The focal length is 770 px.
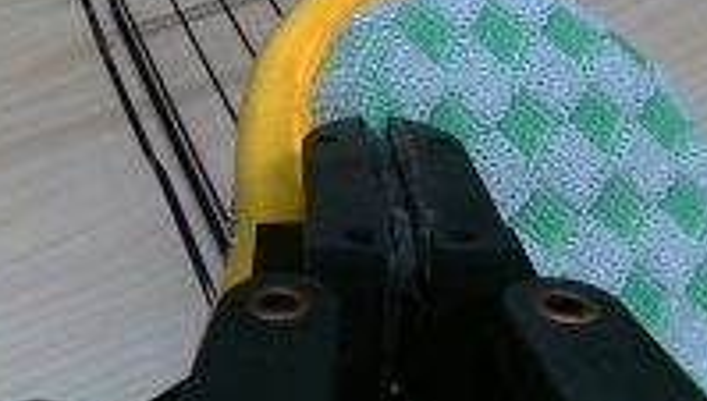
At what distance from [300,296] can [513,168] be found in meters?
0.076

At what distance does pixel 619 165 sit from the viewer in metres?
0.154

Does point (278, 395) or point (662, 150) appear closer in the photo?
point (278, 395)

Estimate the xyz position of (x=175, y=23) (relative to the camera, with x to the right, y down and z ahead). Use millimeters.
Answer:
(-79, -79, 334)

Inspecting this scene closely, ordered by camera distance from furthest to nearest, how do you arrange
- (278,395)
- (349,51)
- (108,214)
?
(108,214), (349,51), (278,395)

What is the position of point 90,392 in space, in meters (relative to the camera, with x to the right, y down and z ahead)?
(-0.084, 0.061, 0.244)

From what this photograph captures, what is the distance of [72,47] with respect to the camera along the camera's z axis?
32.2cm

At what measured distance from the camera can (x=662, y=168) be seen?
159 mm

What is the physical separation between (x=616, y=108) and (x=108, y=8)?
0.251 metres

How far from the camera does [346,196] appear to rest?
0.092m

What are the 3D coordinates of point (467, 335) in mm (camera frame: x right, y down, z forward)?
(12, 14, 83)

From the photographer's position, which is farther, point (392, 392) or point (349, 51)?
point (349, 51)

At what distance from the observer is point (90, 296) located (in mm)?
262

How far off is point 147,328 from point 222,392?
20.6cm

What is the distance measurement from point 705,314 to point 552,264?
0.034m

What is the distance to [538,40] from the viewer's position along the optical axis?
15.5 cm

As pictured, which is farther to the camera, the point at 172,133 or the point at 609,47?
the point at 172,133

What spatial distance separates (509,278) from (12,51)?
296 mm

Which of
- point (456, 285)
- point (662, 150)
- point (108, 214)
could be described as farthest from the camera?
point (108, 214)

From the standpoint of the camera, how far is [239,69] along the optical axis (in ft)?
1.055

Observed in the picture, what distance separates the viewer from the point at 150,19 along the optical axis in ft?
1.097

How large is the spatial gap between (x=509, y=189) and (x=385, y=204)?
0.050 meters

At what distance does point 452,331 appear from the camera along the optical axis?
0.083 meters
